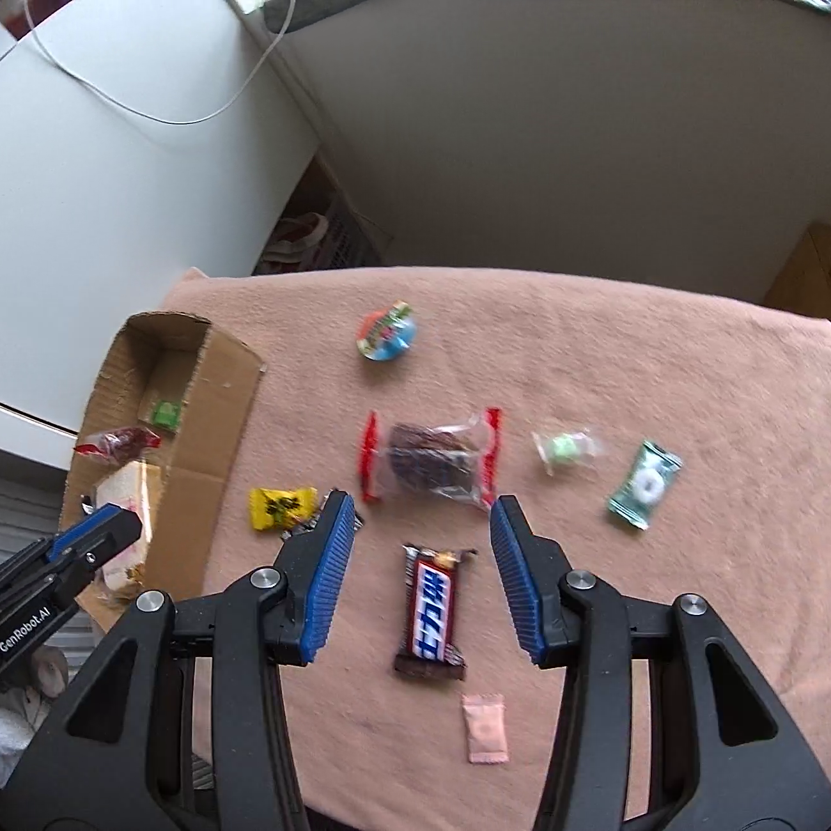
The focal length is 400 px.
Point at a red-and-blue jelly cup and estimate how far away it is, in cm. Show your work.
Position in the image: (388, 332)
Endpoints: (357, 347), (415, 321)
Apparent size = √((415 − 357)² + (347 − 321)²) = 64 px
Physical size ≈ 4.2 cm
Distance = focal length × physical size ÷ apparent size = 400 × 4.2 ÷ 64 = 26.2 cm
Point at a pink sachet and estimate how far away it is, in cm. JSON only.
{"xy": [484, 729], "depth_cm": 16.3}
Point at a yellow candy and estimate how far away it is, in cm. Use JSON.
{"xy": [280, 507], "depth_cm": 23.9}
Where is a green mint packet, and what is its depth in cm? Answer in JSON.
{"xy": [644, 485], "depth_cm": 18.4}
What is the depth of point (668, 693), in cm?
5.1
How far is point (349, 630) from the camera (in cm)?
20.9
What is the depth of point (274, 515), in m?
0.240
